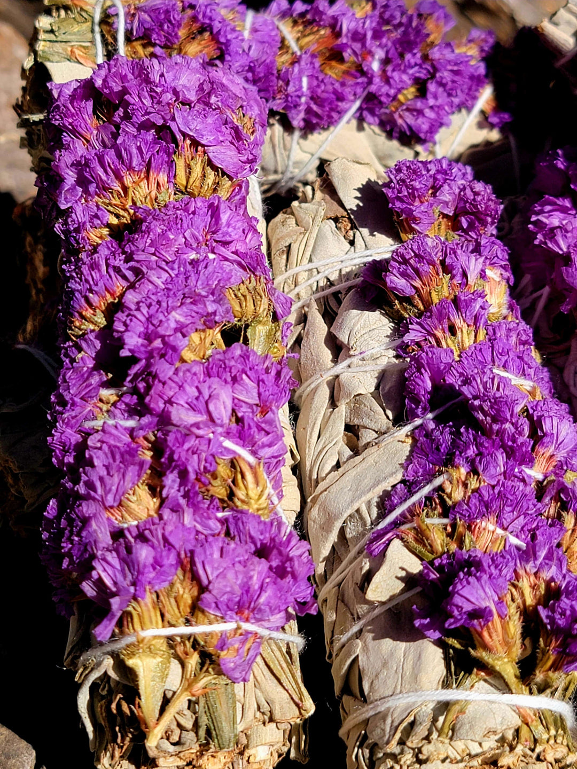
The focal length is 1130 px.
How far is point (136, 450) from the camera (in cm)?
14.8
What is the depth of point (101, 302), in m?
0.157
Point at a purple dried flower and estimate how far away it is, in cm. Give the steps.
Pixel: (440, 199)
Endpoints: (384, 183), (498, 214)
Span in the image = sqrt((498 - 384)^2 + (214 - 183)^2) = 118 px
Actual span: about 1.9 cm
Distance = focal length * actual span / span in the image = 1130 * 1.9 / 118 = 18.2 cm
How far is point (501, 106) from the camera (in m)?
0.222
